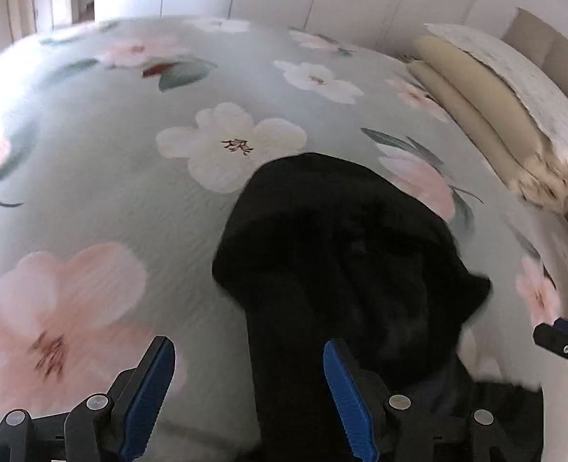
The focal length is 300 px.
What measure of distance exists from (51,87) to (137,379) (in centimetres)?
55.3

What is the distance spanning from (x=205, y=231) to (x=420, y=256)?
19.8 cm

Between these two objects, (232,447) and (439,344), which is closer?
(232,447)

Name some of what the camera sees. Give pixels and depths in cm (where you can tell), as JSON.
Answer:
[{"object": "bed", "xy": [102, 183], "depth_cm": 27.1}, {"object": "black garment", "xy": [336, 253]}]

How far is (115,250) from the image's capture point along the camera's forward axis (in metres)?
0.232

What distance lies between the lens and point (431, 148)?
0.537 m

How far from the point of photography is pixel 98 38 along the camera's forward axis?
533mm

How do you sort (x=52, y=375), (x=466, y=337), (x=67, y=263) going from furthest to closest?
(x=466, y=337) > (x=67, y=263) > (x=52, y=375)

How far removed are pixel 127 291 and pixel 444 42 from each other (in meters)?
1.063

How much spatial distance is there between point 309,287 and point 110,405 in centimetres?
16.9

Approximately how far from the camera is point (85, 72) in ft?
1.355

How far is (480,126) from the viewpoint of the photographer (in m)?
0.660

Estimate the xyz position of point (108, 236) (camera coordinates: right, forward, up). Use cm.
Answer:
(-15.7, 23.8, -0.2)

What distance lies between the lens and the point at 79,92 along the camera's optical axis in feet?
1.205

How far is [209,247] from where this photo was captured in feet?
0.853

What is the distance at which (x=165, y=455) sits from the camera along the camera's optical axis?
149mm

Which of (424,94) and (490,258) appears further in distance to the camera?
(424,94)

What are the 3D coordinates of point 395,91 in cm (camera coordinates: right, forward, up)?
(29.8, 69.5, 36.9)
